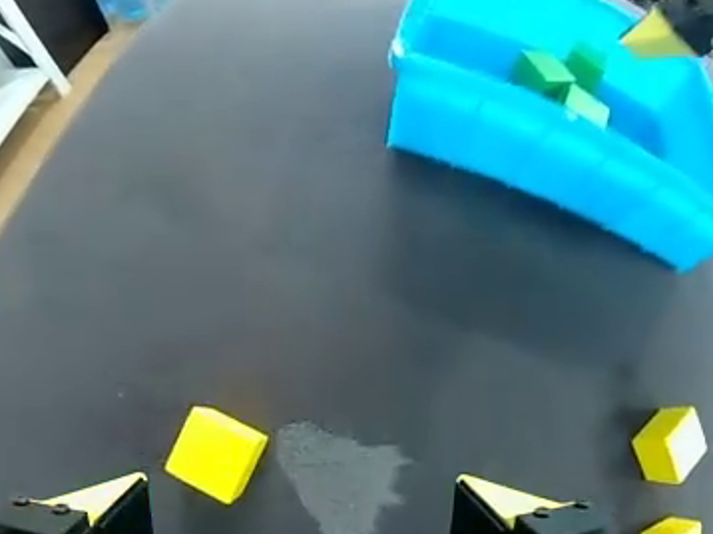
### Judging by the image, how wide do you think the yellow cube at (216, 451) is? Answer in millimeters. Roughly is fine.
about 32 mm

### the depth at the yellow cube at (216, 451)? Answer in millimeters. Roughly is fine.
about 158 mm

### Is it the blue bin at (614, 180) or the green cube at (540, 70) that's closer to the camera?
the blue bin

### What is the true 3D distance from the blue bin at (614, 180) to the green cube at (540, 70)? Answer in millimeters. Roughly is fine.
about 90 mm

